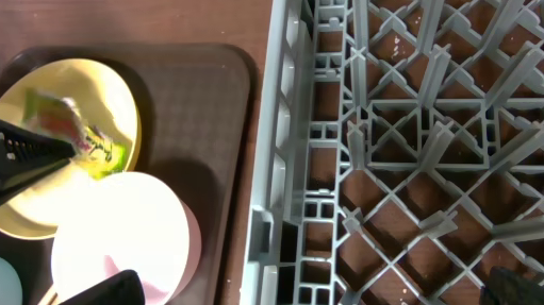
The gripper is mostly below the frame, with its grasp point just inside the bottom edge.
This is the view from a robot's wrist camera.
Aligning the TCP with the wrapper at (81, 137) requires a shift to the left.
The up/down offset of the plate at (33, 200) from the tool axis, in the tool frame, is 10 centimetres down.
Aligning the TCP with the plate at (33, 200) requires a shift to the left.
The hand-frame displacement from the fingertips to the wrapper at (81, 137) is 23 centimetres to the left, 4 centimetres down and 26 centimetres forward.
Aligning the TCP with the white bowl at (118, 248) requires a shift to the left.
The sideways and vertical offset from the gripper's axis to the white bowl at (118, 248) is 17 centimetres to the left and 12 centimetres down.
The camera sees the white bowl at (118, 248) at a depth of 31 centimetres.
